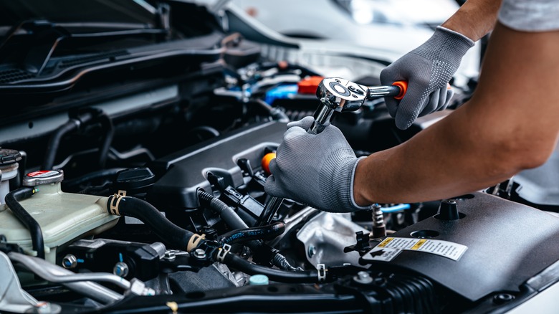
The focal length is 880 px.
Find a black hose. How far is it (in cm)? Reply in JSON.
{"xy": [242, 225], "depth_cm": 135.3}
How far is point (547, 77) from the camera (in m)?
1.054
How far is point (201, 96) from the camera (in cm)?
199.6
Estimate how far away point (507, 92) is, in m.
1.066
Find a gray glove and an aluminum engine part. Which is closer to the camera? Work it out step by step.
Gray glove: at (314, 168), depth ≈ 126.4 cm
Aluminum engine part: at (330, 239), depth ≈ 154.5 cm
Compare the depths: 126.4 < 154.5
Closer to the camera: gray glove
